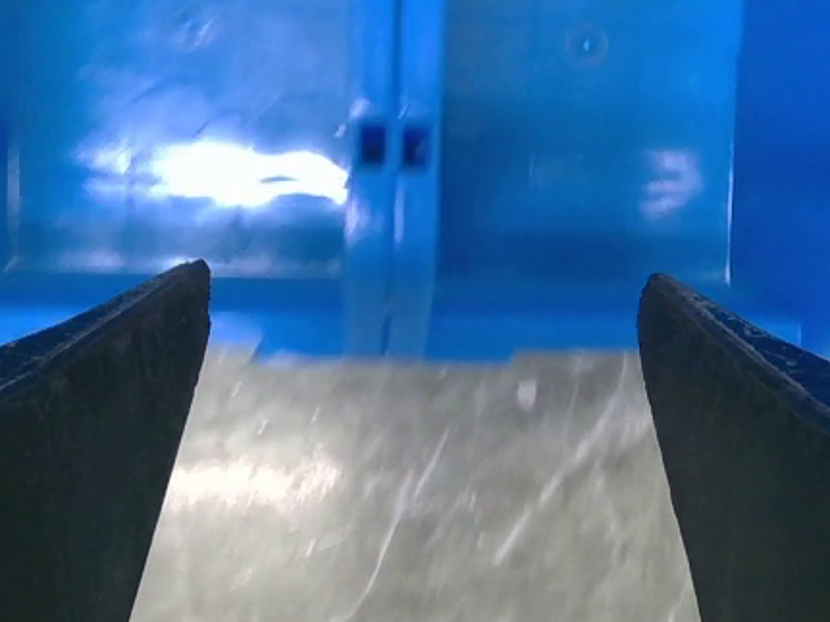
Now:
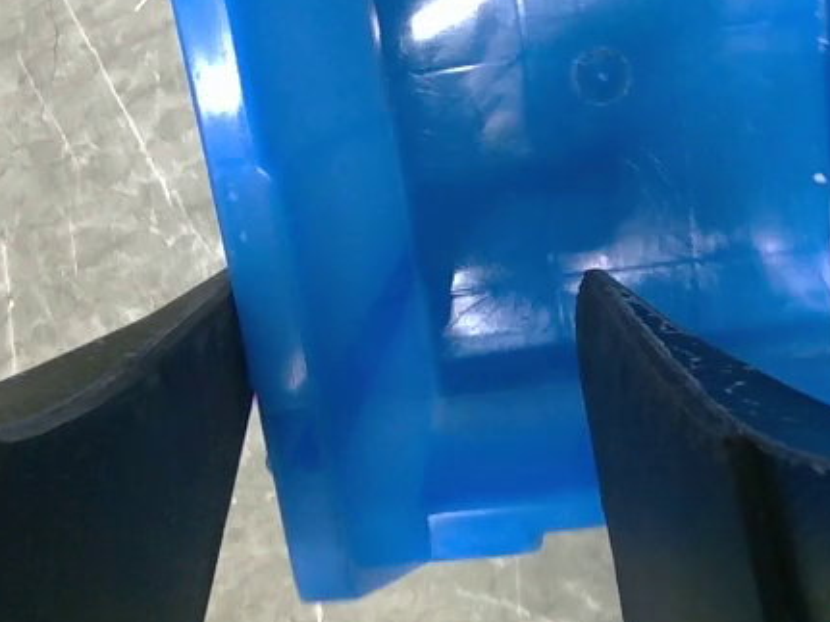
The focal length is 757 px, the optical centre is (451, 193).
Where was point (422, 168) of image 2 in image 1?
out of view
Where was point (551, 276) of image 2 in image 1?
out of view
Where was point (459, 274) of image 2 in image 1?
out of view
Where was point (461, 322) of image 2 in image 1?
out of view
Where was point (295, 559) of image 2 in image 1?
out of view
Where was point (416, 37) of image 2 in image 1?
out of view
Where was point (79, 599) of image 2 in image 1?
on the gripper
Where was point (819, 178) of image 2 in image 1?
out of view
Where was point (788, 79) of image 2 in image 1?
out of view
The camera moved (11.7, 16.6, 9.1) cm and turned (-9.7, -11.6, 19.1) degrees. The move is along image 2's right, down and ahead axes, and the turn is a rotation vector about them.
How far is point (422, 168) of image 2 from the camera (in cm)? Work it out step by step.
In image 1: out of view, so can't triangulate
Estimated depth ≈ 22.0 cm
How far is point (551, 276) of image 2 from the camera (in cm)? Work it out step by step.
In image 1: out of view, so can't triangulate
Estimated depth ≈ 22.6 cm
